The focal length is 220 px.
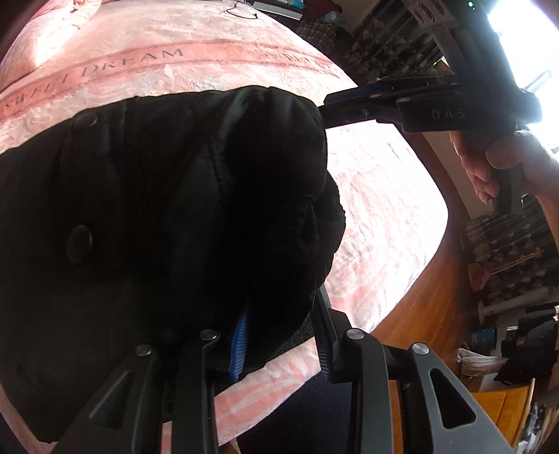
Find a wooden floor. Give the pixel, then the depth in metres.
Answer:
[418,297], 1.032 metres

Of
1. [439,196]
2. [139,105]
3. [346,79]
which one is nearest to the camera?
[139,105]

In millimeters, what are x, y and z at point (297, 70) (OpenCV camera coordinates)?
(40, -363, 419)

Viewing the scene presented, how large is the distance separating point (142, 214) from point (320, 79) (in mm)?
527

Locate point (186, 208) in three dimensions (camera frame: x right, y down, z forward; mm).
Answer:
(-47, -10, 104)

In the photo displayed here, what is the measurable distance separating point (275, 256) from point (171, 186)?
6.3 cm

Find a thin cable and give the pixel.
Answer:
(240, 15)

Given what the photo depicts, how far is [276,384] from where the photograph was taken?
0.157 meters

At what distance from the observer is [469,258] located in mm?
1605

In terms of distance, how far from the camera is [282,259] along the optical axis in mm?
103

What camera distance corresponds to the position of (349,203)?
0.292 metres

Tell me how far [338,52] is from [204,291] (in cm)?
272.1

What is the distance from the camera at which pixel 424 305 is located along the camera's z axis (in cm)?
103.0

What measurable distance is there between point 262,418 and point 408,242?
32.9 centimetres

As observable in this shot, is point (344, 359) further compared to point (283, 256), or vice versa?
point (283, 256)

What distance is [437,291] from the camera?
3.733 ft

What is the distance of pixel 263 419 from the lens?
143 mm

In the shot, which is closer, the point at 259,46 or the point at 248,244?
the point at 248,244

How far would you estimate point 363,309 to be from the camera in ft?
0.745
